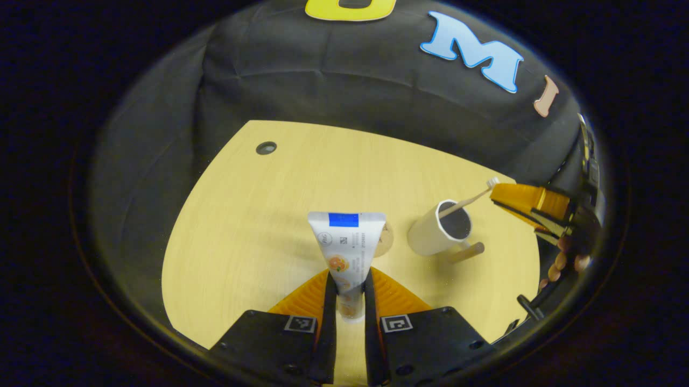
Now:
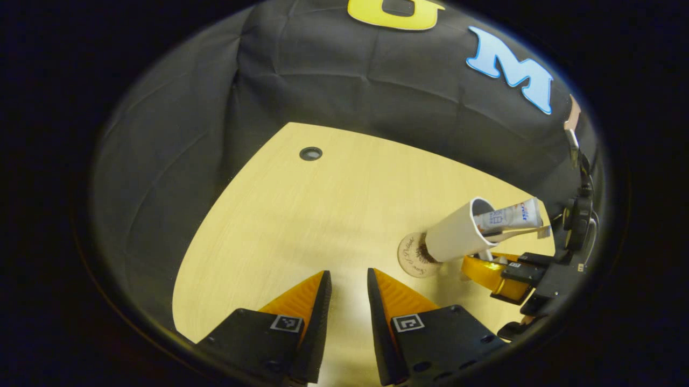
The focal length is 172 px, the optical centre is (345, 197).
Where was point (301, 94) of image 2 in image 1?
[259, 92]
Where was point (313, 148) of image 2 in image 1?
[269, 142]
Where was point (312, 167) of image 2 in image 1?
[267, 161]
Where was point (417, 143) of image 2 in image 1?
[375, 130]
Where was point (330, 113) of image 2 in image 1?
[288, 108]
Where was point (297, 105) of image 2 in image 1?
[257, 103]
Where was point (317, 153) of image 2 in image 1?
[273, 147]
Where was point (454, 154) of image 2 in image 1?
[414, 138]
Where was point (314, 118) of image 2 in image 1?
[273, 114]
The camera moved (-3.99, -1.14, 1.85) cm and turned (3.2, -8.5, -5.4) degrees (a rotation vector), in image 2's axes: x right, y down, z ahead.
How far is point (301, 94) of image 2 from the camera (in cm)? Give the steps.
In image 1: (259, 92)
Lens distortion: too large to triangulate
Depth by eye ≈ 52.2 cm
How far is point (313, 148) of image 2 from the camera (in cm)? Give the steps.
In image 1: (269, 142)
Lens distortion: too large to triangulate
Depth by eye ≈ 38.2 cm
